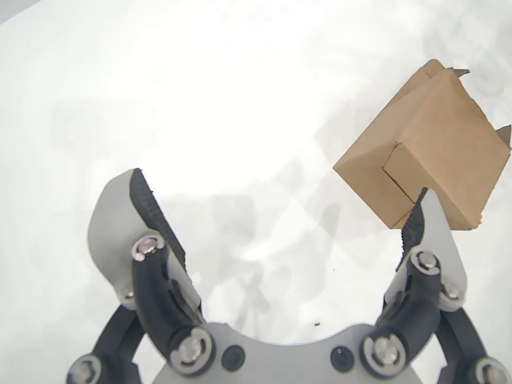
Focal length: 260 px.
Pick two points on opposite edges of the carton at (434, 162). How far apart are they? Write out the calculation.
Actual size ≈ 11.3 cm
Opposite edges: (382, 221), (481, 110)
Size in the image = sqrt((481 - 382)^2 + (221 - 110)^2) = 149 px
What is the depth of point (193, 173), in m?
0.182
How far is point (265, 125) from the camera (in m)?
0.208
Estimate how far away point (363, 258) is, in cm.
21.9
